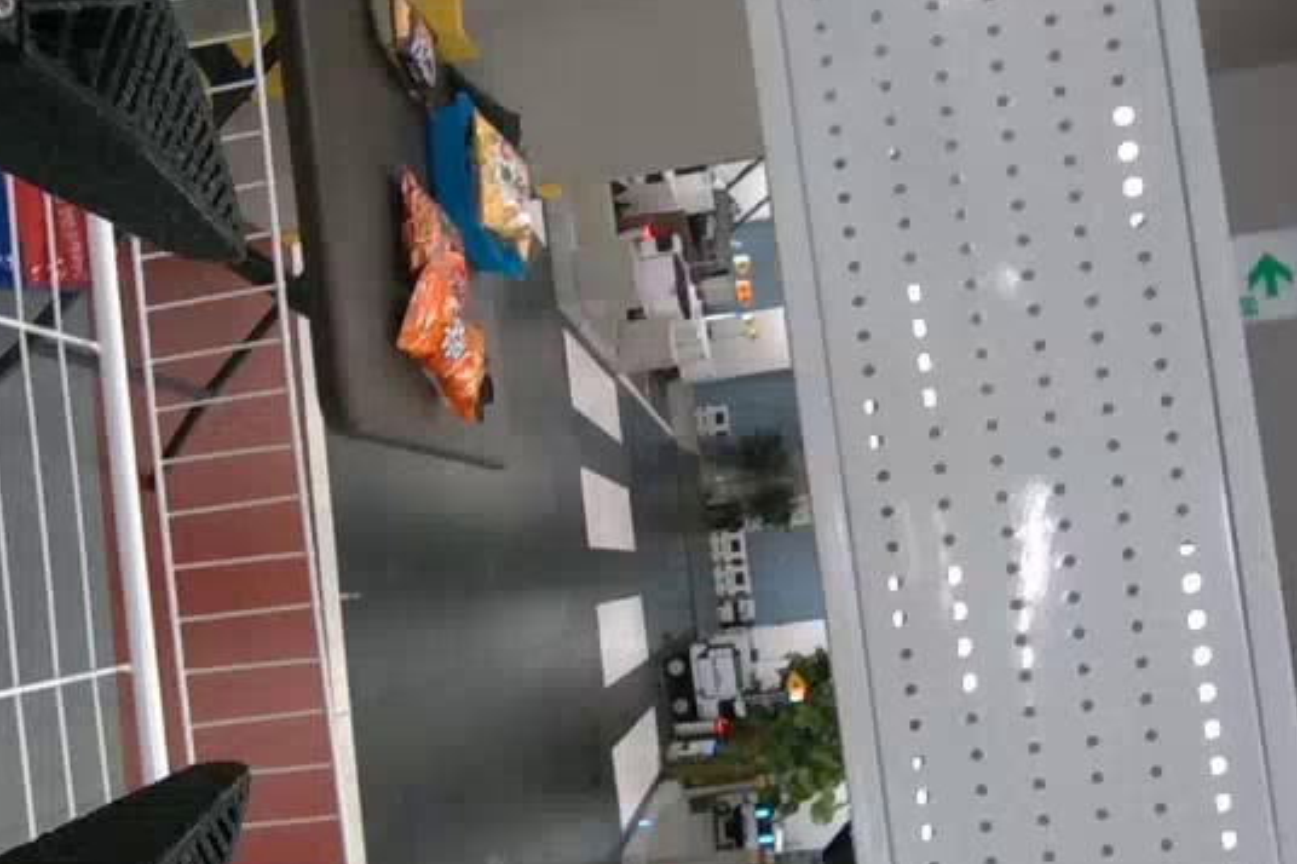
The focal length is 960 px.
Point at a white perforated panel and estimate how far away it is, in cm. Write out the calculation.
Position in the image: (1034, 463)
Endpoints: (815, 478), (1254, 421)
Size in the image = sqrt((1254 - 815)^2 + (478 - 421)^2) = 443 px
Physical size: about 18.7 cm
Depth = focal length * physical size / size in the image = 960 * 18.7 / 443 = 40.5 cm
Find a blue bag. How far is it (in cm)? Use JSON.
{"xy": [487, 243], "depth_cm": 167.4}
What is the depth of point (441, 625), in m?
3.56
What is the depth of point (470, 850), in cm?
351.4
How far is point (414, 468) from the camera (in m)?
3.50
